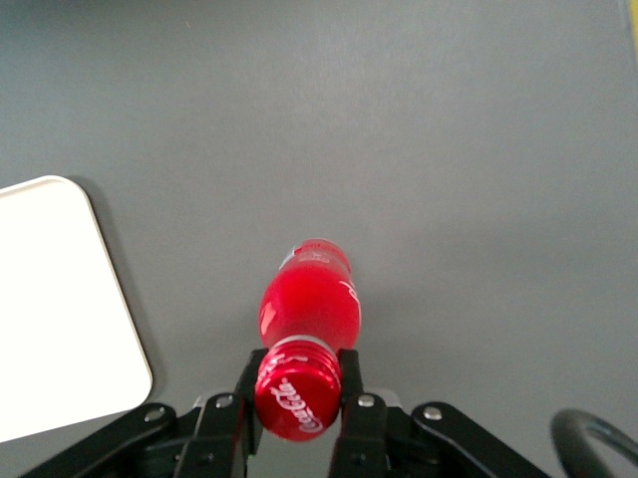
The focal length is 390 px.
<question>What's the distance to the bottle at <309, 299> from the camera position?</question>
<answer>Approximately 16.3 centimetres.</answer>
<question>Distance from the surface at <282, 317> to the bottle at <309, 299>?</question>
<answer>It's about 1.4 centimetres.</answer>
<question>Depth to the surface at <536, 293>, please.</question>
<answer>It's about 40.4 centimetres away.</answer>
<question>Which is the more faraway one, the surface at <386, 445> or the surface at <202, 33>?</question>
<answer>Looks like the surface at <202, 33>.</answer>
